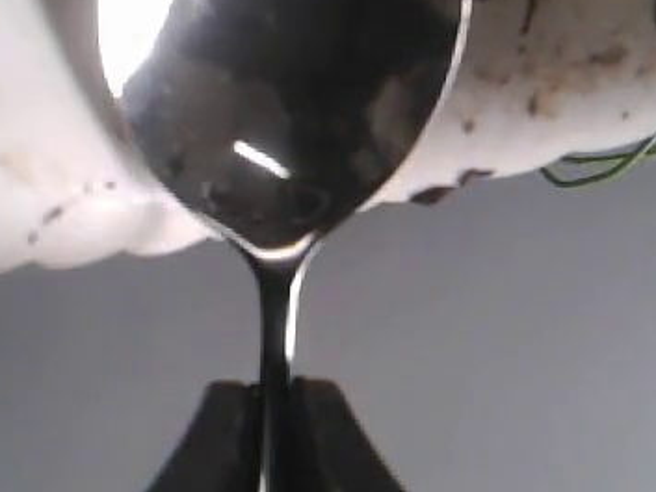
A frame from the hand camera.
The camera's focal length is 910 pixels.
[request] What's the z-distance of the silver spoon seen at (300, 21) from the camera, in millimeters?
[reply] Looks like 101 millimeters.
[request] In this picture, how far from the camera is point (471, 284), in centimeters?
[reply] Close to 86.2 centimeters.
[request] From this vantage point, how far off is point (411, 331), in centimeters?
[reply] The camera is 87.3 centimeters from point (411, 331).
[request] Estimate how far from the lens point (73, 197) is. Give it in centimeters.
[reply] Point (73, 197) sits about 9.8 centimeters away.
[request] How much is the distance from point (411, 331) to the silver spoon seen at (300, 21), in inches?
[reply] Estimated: 30.9 inches.
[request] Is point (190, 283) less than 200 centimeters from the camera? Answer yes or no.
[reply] Yes
